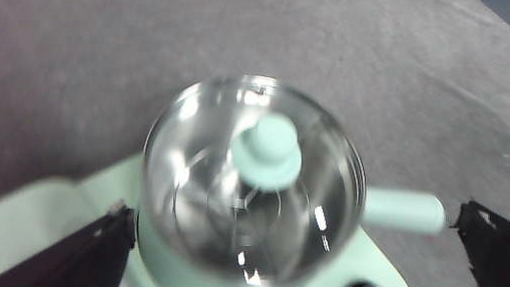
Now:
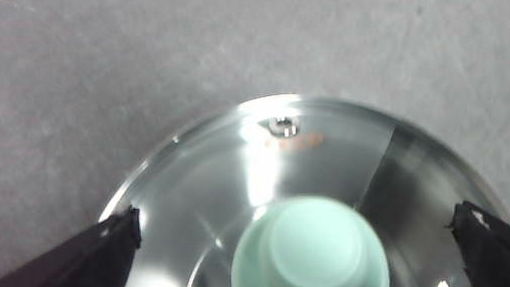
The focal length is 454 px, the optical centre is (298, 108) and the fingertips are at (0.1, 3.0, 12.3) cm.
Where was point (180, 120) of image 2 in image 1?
[164, 95]
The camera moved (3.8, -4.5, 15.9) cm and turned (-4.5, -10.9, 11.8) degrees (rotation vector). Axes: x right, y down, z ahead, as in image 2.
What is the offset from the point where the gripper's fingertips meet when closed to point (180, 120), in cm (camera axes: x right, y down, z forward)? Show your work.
Match in image 1: (164, 95)
Lens distortion: small
Without the rotation = (164, 95) rotated by (4.5, 10.9, -11.8) degrees = (250, 79)
Disparity in x = 250 - 180 = 70 px
Pixels from centre = 250 - 298 = -48 px
Depth = (focal length · move right - pixels from centre · move ahead) / disparity = (454 · 3.8 - (-48) · 15.9) / 70 = (1725.2 - (-763.2)) / 70 = 2488.4 / 70 = 35.5 cm
Right of the camera = (x - centre x) · depth / focal length = (180 - 298) · 35.5 / 454 = -9.2 cm
Down from the camera = (y - centre y) · depth / focal length = (120 - 108) · 35.5 / 454 = 0.9 cm
Offset = (right, down, depth) - fingertips = (-9.2, 0.9, 35.5) - (0.1, 3.0, 12.3) = (-9.3, -2.1, 23.2) cm
Would closing now pinch that exact spot? no
